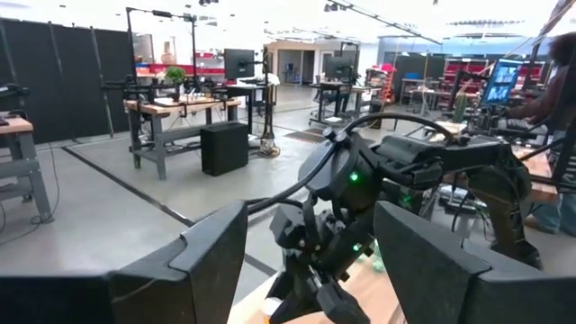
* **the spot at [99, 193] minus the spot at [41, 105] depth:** -1.08 m.
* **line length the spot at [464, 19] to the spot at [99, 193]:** 5.56 m.
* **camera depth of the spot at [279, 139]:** 5.17 m.
